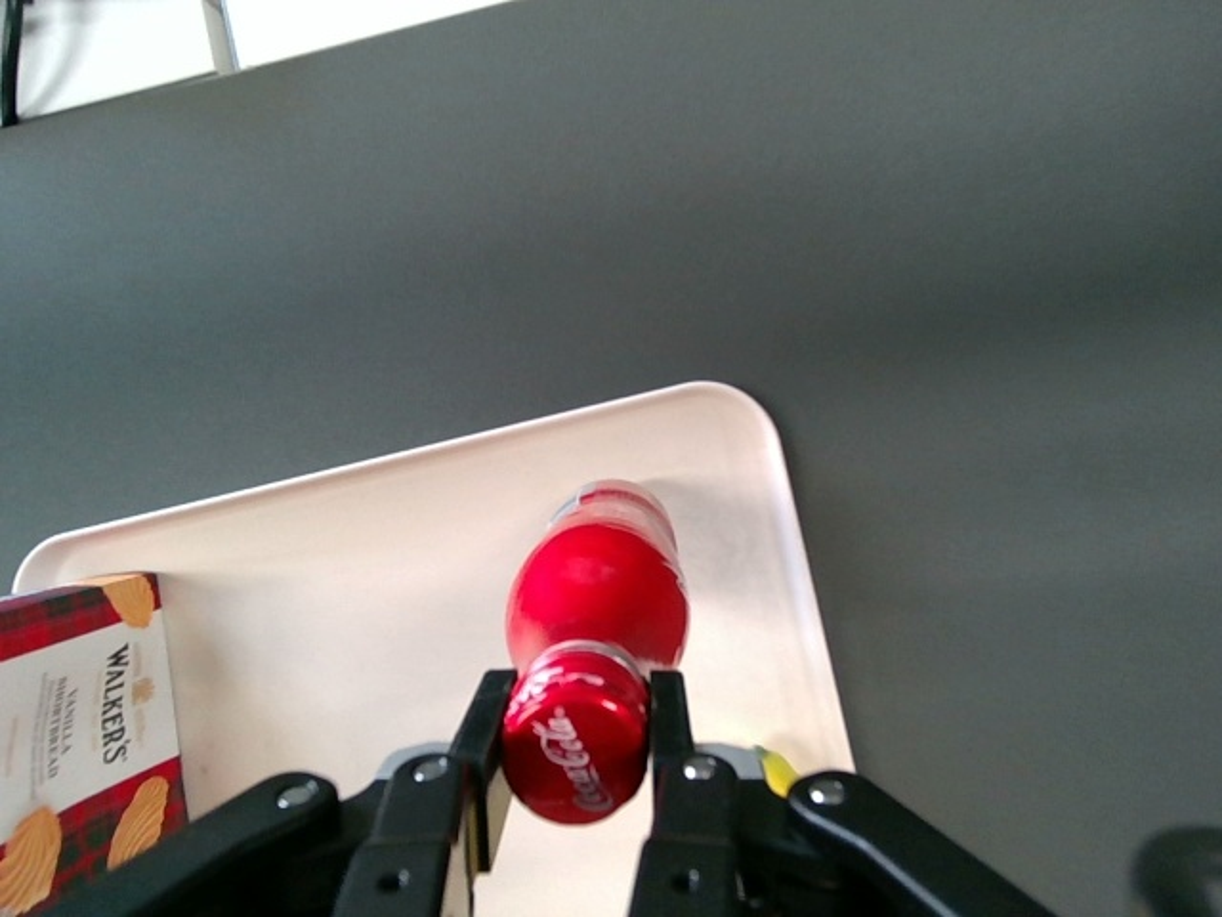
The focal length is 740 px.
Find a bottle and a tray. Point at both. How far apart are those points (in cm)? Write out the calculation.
Bottle: at (596, 616), depth ≈ 16.5 cm
Tray: at (333, 597), depth ≈ 35.0 cm
Gap across the image ≈ 13.5 cm
Depth gap = 35.0 − 16.5 = 18.5 cm
Distance = √(gap across the image² + depth gap²) = √(13.5² + 18.5²) = 22.9 cm
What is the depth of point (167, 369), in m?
0.357
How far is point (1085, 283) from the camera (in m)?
0.321
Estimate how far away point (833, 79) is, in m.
0.330
